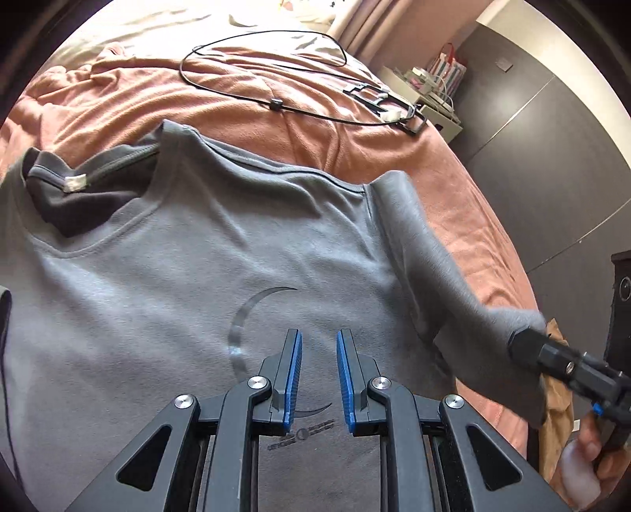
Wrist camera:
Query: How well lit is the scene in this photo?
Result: The scene is well lit, with its main objects clearly visible.
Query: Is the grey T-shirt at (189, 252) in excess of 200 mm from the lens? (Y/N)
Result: N
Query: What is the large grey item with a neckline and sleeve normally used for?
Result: It is normally worn on the upper body as clothing.
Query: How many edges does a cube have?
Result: 12 edges
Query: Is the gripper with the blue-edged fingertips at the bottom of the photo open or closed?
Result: Open
